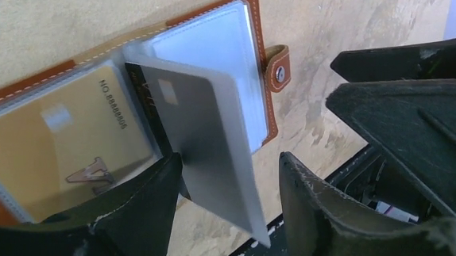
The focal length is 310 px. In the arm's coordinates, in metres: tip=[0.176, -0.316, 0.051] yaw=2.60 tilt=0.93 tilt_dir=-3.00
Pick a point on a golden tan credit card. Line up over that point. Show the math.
Golden tan credit card: at (63, 146)
Spot straight below the gripper: (180, 136)
Offset right in the picture ≈ -0.060 m
Offset up in the picture ≈ 0.015 m (measured parallel to the ground, though from here the point appears below the landing spot)
Picture right, in the arm's axes = (cos(yaw), sin(yaw)) = (cos(2.60), sin(2.60)) = (-0.857, 0.516)
Picture up, in the arm's axes = (-sin(yaw), cos(yaw)) = (-0.516, -0.857)
Move = offset right · picture right + offset up · picture up = -0.060 · (-0.857, 0.516) + 0.015 · (-0.516, -0.857) = (0.044, -0.044) m
New position = tip + move = (0.176, -0.316) + (0.044, -0.044) = (0.220, -0.360) m
Length of the move = √(0.044² + (-0.044)²) = 0.062 m
Lined up before the move (within 0.02 m)? 0.062 ≥ 0.02, so no
